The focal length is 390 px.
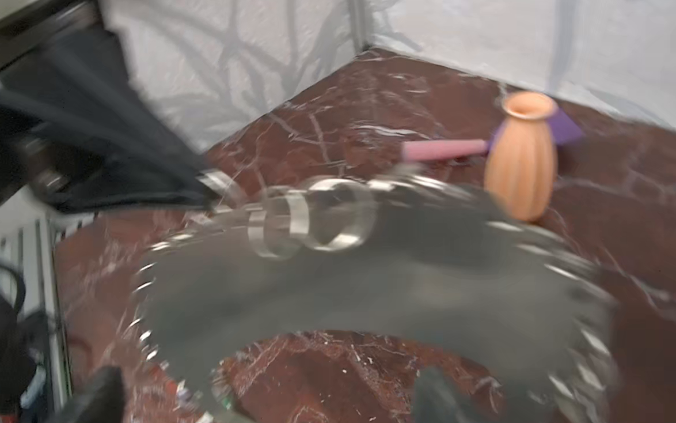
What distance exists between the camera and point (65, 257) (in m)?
0.538

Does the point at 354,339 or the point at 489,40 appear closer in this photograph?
the point at 354,339

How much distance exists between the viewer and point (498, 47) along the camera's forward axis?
0.663m

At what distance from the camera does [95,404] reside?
0.073 metres

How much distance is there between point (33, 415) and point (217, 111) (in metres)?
0.534

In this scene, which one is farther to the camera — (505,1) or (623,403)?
(505,1)

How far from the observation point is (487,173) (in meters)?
0.450

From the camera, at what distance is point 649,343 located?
1.234 ft

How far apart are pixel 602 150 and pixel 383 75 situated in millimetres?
349

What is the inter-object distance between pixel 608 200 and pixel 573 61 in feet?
0.741

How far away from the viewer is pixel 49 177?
0.136m

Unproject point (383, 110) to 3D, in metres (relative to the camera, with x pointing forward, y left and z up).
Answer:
(0.655, -0.070, 0.158)

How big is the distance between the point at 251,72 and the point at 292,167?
0.269 m

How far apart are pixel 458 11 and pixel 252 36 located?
36.8 centimetres

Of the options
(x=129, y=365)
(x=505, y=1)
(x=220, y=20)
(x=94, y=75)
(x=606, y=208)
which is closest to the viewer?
(x=94, y=75)

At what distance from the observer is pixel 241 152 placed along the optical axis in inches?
25.41

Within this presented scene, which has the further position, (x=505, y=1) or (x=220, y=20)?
(x=220, y=20)

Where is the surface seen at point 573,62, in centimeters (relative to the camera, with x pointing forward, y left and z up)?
(59.5, -31.9, 19.8)

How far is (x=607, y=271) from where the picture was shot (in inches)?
16.58

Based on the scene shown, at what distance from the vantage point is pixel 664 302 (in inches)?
15.59

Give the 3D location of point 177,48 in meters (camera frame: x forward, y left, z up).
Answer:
(0.632, 0.287, 0.273)

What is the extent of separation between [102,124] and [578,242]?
0.453m

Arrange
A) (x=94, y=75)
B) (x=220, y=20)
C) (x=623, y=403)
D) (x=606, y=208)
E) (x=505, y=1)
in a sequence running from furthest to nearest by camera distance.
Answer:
1. (x=220, y=20)
2. (x=505, y=1)
3. (x=606, y=208)
4. (x=623, y=403)
5. (x=94, y=75)
